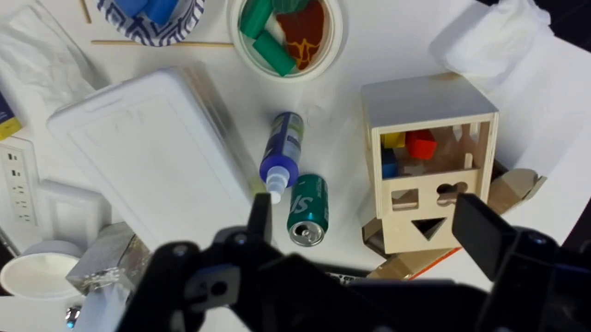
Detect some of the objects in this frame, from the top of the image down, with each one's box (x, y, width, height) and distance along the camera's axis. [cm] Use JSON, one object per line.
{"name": "blue patterned bowl", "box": [97, 0, 108, 47], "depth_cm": 44.7}
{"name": "white bowl", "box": [229, 0, 114, 83], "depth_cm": 47.1}
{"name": "white crumpled plastic bag", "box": [442, 0, 111, 91], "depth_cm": 45.9}
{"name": "white crumpled plastic bag", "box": [0, 2, 95, 111], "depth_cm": 50.1}
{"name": "green cylinder block", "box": [253, 30, 43, 47], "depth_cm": 46.9}
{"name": "white plastic container", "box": [48, 67, 210, 183], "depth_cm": 44.4}
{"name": "wooden shape sorter box", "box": [362, 73, 137, 181], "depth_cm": 46.7}
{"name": "purple glue bottle", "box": [259, 112, 45, 92], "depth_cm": 42.1}
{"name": "red cube block", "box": [405, 130, 32, 30], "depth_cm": 48.1}
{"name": "white power strip", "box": [0, 137, 41, 114], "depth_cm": 65.0}
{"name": "cardboard box", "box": [488, 169, 59, 46], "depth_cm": 48.7}
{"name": "green soda can", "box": [287, 174, 42, 73], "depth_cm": 50.4}
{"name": "white plastic container", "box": [38, 180, 73, 70], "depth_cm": 67.2}
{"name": "cardboard box", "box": [66, 223, 85, 72], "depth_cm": 60.1}
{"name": "white bowl", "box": [0, 241, 83, 59], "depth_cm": 72.2}

